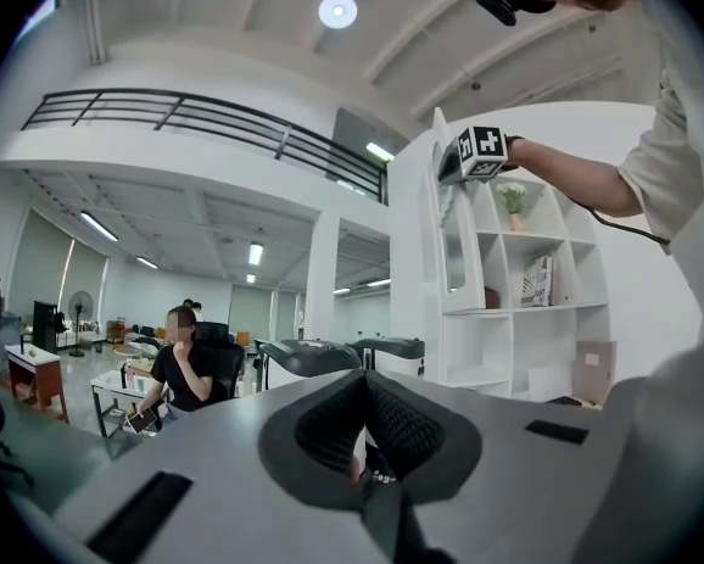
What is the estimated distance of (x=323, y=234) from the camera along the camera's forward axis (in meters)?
1.890

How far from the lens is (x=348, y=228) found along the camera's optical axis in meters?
2.288

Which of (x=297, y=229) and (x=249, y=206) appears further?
(x=297, y=229)

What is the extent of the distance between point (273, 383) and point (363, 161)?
3.045 meters

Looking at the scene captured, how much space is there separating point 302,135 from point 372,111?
188.3cm

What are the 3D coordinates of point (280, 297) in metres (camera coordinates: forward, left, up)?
(6.326, 2.522, -0.563)

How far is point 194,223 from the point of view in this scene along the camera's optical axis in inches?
86.07

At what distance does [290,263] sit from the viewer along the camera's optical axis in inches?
168.21

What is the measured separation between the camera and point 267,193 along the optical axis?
1.611m

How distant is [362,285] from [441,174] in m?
5.406

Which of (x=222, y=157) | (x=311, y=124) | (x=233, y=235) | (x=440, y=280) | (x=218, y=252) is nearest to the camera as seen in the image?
(x=440, y=280)

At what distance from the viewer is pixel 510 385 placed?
1.627ft

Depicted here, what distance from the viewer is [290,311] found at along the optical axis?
6368mm

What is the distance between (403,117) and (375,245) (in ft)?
11.246

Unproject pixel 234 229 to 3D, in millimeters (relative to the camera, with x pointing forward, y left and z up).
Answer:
(2746, 1965, 863)

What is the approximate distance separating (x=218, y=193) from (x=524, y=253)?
2.525 meters

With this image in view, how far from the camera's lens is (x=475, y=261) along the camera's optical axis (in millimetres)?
338

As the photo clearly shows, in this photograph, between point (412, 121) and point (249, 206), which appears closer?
point (249, 206)

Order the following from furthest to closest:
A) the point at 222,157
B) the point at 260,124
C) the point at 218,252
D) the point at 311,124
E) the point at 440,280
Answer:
the point at 218,252 > the point at 311,124 > the point at 260,124 > the point at 222,157 > the point at 440,280

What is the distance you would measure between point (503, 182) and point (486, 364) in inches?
34.39

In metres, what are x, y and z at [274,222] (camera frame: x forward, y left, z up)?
(2.580, 1.158, 0.885)

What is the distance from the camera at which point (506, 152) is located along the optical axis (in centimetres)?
20.7

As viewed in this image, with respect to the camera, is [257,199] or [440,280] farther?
[257,199]
